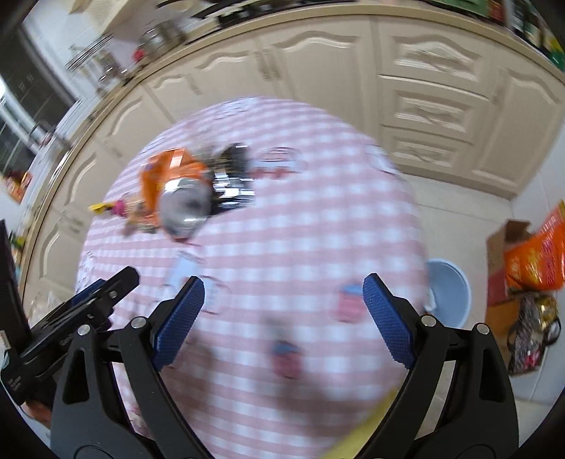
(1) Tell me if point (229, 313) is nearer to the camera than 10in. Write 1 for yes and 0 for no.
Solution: 1
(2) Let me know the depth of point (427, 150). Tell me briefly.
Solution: The camera is separated from point (427, 150) by 29.1in.
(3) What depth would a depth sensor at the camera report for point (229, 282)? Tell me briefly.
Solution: Measured from the camera, point (229, 282) is 7.2in away.
